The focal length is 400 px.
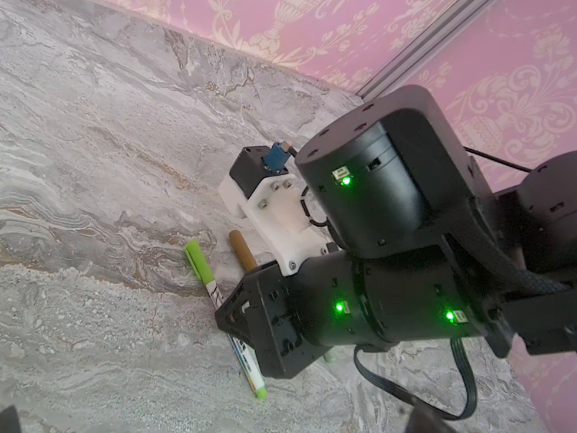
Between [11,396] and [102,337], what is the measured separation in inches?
2.63

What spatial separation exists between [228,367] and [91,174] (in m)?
0.198

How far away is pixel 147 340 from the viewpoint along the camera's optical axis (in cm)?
29.5

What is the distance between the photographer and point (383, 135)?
192 millimetres

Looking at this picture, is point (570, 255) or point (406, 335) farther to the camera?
point (406, 335)

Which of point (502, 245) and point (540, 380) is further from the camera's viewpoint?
point (540, 380)

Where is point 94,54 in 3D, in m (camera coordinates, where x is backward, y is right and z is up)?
(-0.403, -0.215, 0.168)

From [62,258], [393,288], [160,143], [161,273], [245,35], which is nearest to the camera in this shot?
[393,288]

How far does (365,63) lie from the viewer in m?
0.836

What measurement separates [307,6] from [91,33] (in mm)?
362

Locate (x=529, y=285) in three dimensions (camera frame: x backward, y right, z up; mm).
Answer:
(-192, 99, -27)

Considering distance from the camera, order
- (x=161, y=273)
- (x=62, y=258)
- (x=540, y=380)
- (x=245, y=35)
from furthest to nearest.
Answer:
(x=540, y=380), (x=245, y=35), (x=161, y=273), (x=62, y=258)

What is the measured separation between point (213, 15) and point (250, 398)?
0.498m

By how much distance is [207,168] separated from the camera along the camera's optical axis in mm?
440

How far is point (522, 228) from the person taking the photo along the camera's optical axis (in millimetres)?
226

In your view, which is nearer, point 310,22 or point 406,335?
point 406,335

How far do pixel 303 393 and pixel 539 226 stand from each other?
24.7 cm

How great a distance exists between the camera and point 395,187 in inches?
7.82

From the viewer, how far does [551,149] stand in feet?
2.397

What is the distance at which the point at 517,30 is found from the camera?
0.761 m

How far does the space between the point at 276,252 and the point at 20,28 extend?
33.3 centimetres

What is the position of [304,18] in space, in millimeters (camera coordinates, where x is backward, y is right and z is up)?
(-664, 21, 306)

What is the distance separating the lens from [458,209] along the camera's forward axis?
199 mm
